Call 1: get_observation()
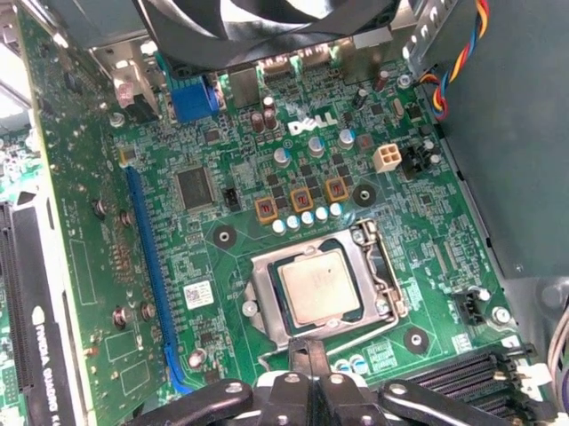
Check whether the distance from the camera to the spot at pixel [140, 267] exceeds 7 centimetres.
Yes
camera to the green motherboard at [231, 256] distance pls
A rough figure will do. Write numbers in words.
Eighteen centimetres
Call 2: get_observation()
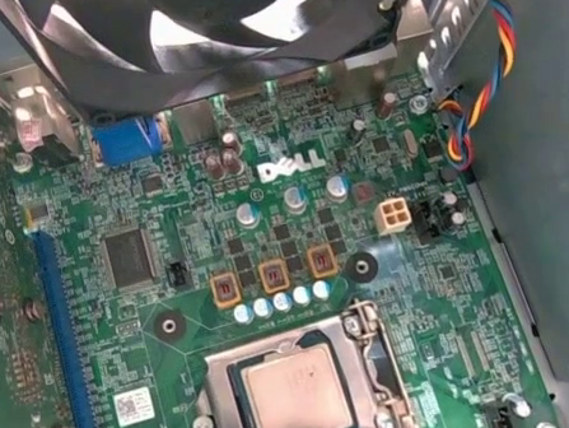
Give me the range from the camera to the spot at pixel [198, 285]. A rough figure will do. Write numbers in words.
Nineteen centimetres
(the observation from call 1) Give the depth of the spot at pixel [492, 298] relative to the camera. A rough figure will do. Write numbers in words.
Seventeen centimetres
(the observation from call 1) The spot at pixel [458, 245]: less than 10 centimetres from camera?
No
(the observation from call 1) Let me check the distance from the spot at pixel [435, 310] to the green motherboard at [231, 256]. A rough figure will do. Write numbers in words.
Ten centimetres
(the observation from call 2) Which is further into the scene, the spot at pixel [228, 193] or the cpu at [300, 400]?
The spot at pixel [228, 193]
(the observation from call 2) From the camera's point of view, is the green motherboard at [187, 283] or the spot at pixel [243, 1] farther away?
The green motherboard at [187, 283]
